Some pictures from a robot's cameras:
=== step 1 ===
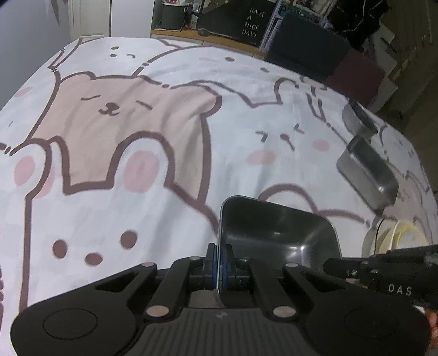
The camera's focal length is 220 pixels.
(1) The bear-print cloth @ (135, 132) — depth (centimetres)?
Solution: 28.2 cm
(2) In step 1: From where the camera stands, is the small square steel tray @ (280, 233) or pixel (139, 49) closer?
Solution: the small square steel tray @ (280, 233)
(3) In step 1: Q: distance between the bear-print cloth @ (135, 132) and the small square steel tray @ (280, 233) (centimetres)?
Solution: 22.8 cm
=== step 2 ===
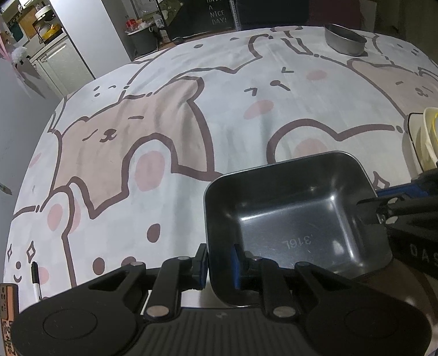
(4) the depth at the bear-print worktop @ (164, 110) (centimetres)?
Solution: 33.0 cm
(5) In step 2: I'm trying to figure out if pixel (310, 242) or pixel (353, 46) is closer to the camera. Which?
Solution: pixel (310, 242)
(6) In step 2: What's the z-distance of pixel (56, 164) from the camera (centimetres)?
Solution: 33.1 cm
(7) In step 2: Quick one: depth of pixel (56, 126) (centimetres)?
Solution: 42.1 cm
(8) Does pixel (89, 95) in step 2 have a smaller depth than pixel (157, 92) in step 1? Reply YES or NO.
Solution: NO
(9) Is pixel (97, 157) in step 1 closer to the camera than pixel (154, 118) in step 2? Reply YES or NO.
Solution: YES
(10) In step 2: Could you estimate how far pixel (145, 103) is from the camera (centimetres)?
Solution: 35.5 cm
